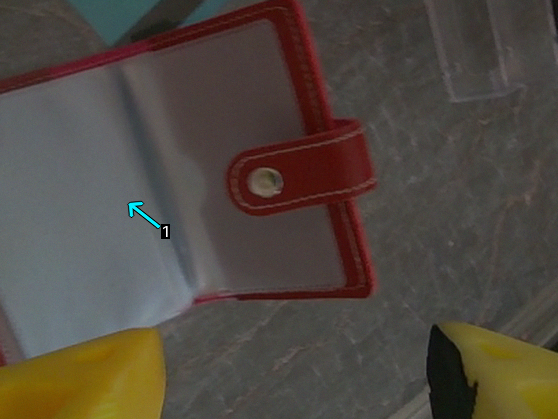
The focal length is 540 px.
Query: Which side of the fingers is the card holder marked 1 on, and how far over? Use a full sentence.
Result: The left/right displacement of the card holder marked 1 relative to the tool tip is 5.8 cm left.
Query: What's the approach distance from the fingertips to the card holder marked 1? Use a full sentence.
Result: Along the gripper's pointing direction, the card holder marked 1 lies ahead of the fingertips by 9.3 cm.
